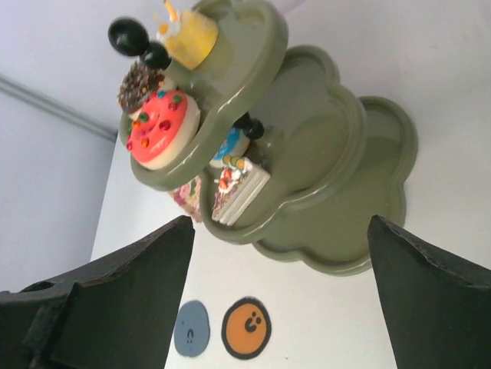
**Compared to the black knob located at (x=126, y=31), is the cake slice located at (x=244, y=177) more to the left or to the right in this photo?**
right

**In the direction the gripper is pointing, would moving 0.078 m take the fingertips beyond the black knob located at (x=126, y=31)?**
no

**If someone slid the cake slice located at (x=244, y=177) over to the black knob located at (x=126, y=31), would it travel up or down in the frame?**
up

